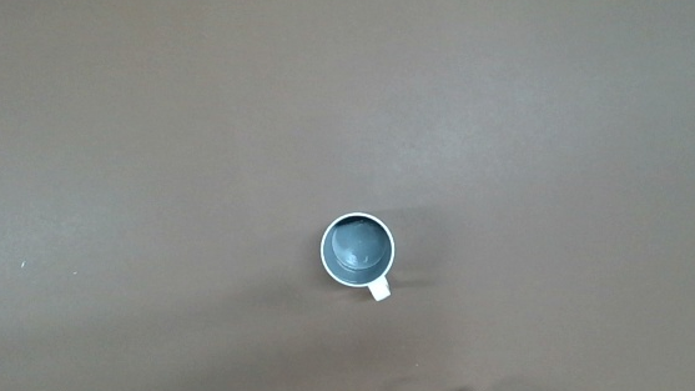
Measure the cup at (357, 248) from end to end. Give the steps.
Actual size ≈ 9.3 cm
Endpoints: (353, 286), (361, 213)
Apparent size = √((361 - 353)² + (286 - 213)²) = 73 px
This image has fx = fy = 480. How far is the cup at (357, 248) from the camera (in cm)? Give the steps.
Distance = focal length · actual size / apparent size = 480 · 9.3 / 73 = 61.2 cm
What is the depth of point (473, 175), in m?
0.619
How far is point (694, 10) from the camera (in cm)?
58.8
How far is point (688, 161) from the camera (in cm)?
60.9
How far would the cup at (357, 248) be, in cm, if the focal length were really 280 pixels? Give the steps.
Distance = focal length · actual size / apparent size = 280 · 9.3 / 73 = 35.7 cm
